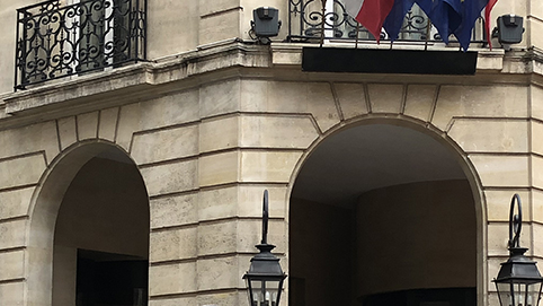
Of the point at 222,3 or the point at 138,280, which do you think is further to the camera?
the point at 138,280

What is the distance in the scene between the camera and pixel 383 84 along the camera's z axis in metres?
14.4

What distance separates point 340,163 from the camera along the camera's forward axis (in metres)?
17.4

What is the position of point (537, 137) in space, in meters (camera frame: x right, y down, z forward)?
(2.96, -0.18, 14.43)

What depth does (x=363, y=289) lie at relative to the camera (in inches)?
758

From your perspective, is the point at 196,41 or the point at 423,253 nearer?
the point at 196,41

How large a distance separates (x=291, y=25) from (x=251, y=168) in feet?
5.38

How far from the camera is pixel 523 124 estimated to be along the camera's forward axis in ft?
47.1

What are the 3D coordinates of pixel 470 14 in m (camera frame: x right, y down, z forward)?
(2.09, -1.46, 13.73)

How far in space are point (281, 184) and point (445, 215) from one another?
15.1ft

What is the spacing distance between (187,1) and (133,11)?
2.44 feet

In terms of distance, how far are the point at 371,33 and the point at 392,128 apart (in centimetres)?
169

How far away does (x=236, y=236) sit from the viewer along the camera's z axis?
13909 mm

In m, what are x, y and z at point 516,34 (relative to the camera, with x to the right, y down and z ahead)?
(2.70, -1.31, 14.35)

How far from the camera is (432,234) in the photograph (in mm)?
18165

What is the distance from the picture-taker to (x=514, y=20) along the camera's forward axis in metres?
14.3

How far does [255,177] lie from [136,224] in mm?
4671

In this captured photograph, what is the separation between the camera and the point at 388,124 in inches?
579

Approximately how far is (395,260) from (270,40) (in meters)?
5.56

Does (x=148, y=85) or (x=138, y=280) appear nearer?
(x=148, y=85)

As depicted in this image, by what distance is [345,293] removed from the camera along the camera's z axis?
19.8 meters
